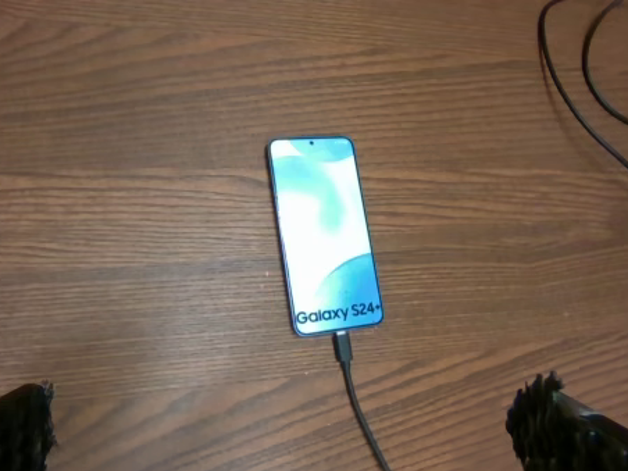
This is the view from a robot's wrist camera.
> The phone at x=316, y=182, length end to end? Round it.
16 centimeters
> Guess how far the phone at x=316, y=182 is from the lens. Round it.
37 centimeters
